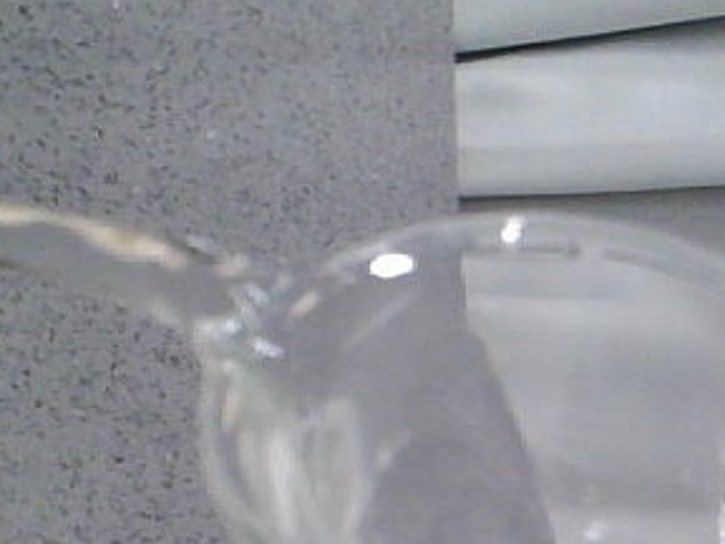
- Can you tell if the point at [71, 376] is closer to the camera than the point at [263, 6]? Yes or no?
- yes
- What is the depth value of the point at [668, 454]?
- 11.8 centimeters
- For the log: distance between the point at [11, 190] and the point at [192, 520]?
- 13.5 centimeters
